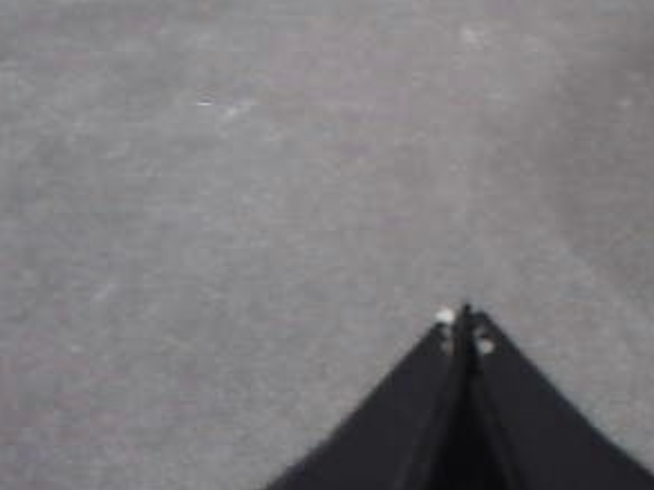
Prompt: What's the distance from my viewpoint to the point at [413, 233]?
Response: 0.341 metres

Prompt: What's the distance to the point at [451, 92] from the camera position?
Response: 0.414 metres

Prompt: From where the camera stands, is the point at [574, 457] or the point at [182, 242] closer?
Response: the point at [574, 457]

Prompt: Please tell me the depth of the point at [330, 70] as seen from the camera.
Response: 0.433 metres

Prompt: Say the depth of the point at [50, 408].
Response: 0.294 metres

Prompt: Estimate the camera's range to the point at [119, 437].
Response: 0.283 metres

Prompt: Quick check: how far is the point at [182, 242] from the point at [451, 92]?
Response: 0.134 metres

